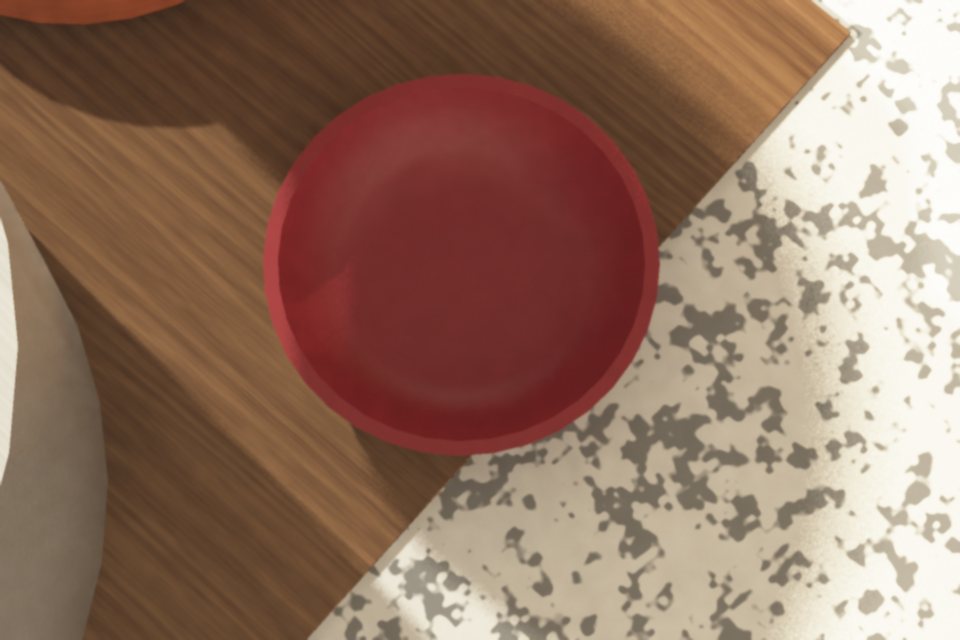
<question>how far away is the bowl at x=461, y=264 from the camera in this shot</question>
<answer>50.9 cm</answer>
<question>closer one? the spot at pixel x=118, y=535 / the spot at pixel x=1, y=596</question>
<answer>the spot at pixel x=1, y=596</answer>
<question>Tell me the distance between the spot at pixel x=118, y=535 and the bowl at x=461, y=264.</question>
<answer>9.0 cm</answer>
<question>how about the spot at pixel x=52, y=288, is it farther than 100 cm from the camera</question>
<answer>no</answer>
<question>Range to the spot at pixel x=69, y=558?</question>
<answer>46.0 cm</answer>
<question>What's the depth of the spot at pixel x=602, y=12 in this frame?</question>
<answer>52.7 cm</answer>
<question>What distance is the spot at pixel x=329, y=154 from the camera at?</question>
<answer>50.2 cm</answer>
<question>How far off is the spot at pixel x=329, y=154 from the spot at pixel x=69, y=558?</question>
<answer>10.1 cm</answer>
